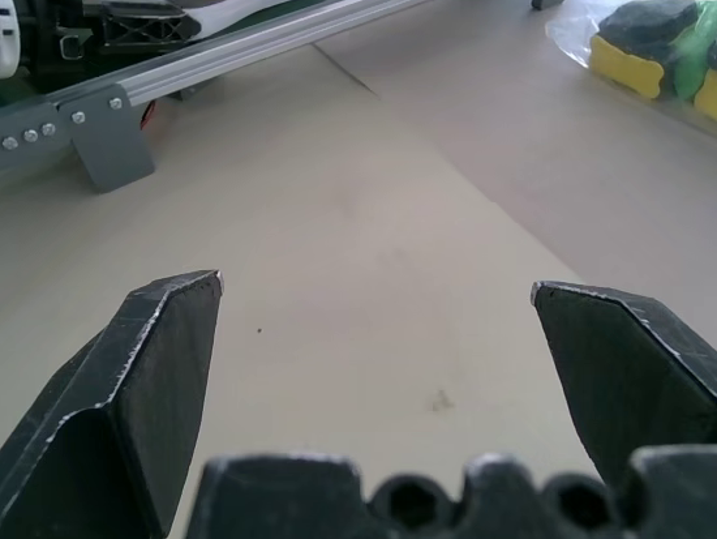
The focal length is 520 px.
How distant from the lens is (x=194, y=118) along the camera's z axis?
394 mm

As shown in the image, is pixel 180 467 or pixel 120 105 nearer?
pixel 180 467

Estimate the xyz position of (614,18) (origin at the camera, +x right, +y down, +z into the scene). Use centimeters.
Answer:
(20.1, -19.7, 40.3)

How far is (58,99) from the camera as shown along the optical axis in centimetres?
27.6

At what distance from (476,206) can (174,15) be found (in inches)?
8.49

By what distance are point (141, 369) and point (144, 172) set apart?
0.316 metres

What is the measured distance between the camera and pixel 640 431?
73 millimetres

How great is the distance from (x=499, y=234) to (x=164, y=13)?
235mm

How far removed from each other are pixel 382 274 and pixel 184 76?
0.175 meters

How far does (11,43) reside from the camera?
0.238 metres

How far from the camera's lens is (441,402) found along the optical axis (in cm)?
22.9

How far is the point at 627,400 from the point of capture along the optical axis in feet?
0.250

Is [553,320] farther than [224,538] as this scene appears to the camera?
Yes

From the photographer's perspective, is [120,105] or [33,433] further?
[120,105]

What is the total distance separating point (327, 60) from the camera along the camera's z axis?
17.49 inches

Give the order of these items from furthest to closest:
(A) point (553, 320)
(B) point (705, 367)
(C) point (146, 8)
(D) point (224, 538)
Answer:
1. (C) point (146, 8)
2. (A) point (553, 320)
3. (B) point (705, 367)
4. (D) point (224, 538)

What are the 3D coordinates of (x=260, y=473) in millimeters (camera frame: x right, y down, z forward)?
(-9, 20, 49)

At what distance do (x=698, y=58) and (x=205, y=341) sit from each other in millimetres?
416

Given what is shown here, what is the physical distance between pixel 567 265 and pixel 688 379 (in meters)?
0.238

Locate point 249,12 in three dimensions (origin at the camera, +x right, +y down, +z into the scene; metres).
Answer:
(-0.073, -0.172, 0.339)

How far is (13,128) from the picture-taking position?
0.266m

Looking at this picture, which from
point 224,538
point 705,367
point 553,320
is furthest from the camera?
point 553,320

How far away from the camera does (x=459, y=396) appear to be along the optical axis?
0.230m
